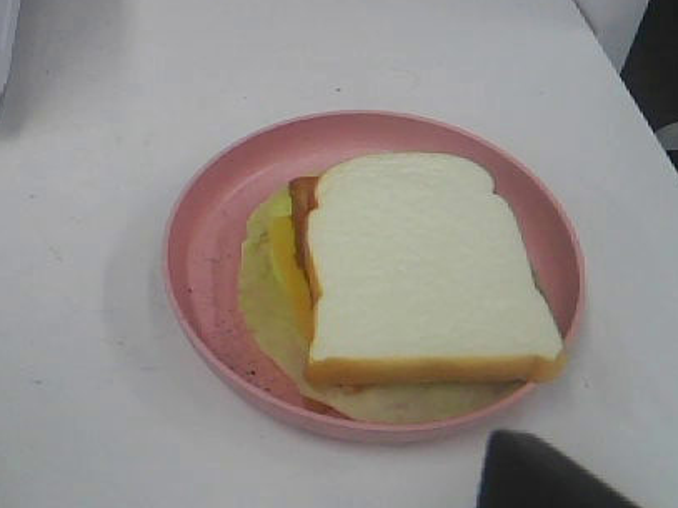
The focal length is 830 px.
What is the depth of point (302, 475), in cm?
37.9
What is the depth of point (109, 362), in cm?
42.1
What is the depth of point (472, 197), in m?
0.416
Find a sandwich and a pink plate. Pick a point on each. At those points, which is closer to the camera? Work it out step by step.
Sandwich: at (390, 293), depth ≈ 37.8 cm
Pink plate: at (205, 234), depth ≈ 46.2 cm
Compare the depths: 37.8 < 46.2
Closer to the camera: sandwich
